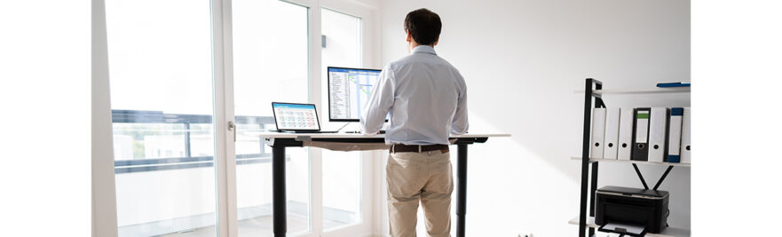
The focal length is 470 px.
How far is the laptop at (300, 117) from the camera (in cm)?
224.2
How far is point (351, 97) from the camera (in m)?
2.377
